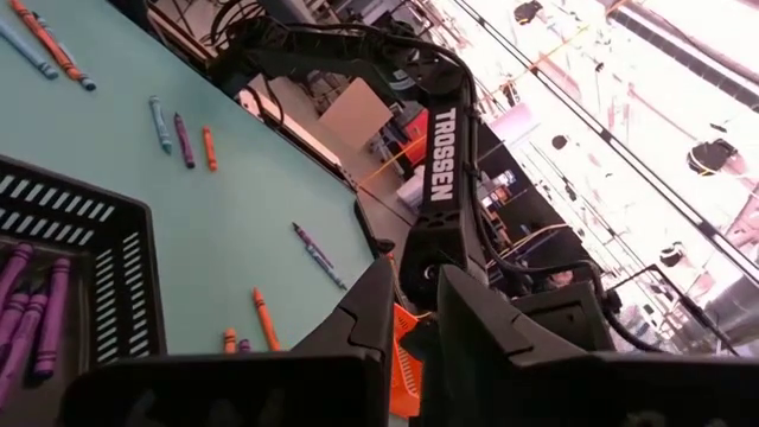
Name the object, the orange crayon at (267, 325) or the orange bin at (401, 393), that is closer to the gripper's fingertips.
the orange crayon
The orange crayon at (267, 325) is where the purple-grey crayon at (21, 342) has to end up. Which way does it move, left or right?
right
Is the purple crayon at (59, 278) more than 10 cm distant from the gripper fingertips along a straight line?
yes
